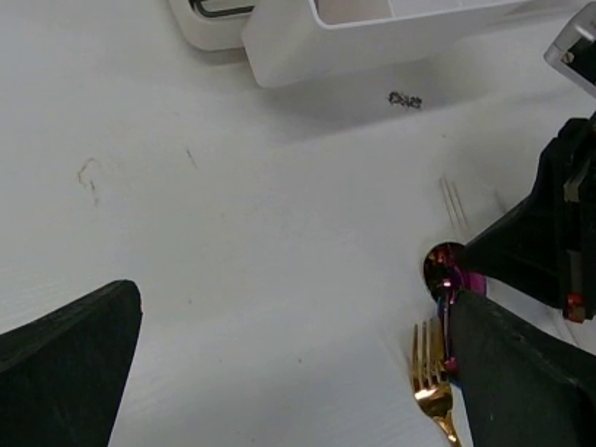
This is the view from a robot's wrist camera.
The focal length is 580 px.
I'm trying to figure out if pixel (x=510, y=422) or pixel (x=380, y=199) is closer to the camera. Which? Pixel (x=510, y=422)
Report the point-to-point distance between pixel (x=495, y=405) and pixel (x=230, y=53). About 14 inches
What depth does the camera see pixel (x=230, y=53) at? About 16 inches
